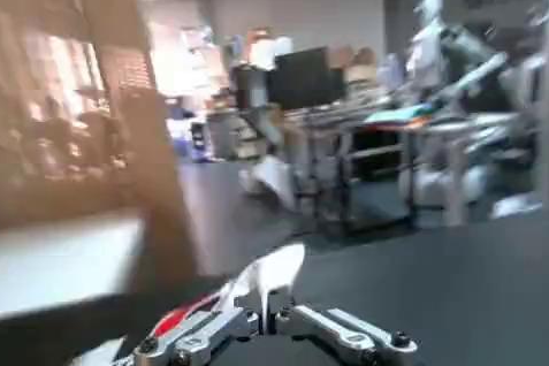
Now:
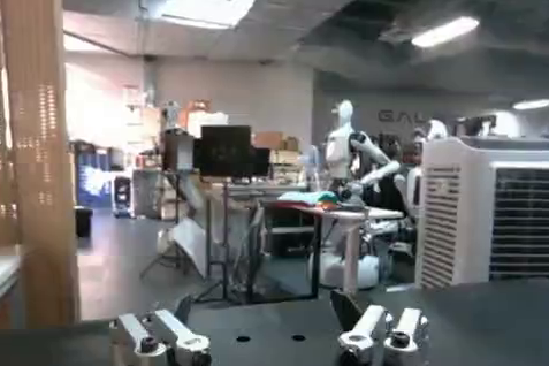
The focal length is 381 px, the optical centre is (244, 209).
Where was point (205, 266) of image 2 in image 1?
[292, 200]
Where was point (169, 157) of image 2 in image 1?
[243, 95]
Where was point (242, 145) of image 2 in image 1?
[319, 70]
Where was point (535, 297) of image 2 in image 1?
out of view
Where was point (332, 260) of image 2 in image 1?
[427, 178]
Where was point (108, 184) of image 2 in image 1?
[184, 132]
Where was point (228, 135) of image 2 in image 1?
[304, 61]
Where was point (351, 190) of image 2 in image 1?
[446, 98]
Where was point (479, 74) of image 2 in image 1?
out of view
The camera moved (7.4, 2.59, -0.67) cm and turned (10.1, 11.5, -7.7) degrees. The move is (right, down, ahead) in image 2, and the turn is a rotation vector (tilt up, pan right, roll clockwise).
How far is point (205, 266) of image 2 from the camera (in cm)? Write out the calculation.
In image 1: (292, 200)
Lens distortion: small
Without the rotation = (292, 200) rotated by (-10.1, -11.5, 7.7) degrees = (212, 269)
Shift in x = 212 − 205 = 7 px, too small to triangulate
Depth ≈ 365.6 cm
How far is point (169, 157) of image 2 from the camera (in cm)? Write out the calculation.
In image 1: (243, 95)
Lens distortion: small
Without the rotation = (243, 95) rotated by (-10.1, -11.5, 7.7) degrees = (178, 160)
Shift in x = 178 − 169 = 9 px, too small to triangulate
Depth ≈ 350.3 cm
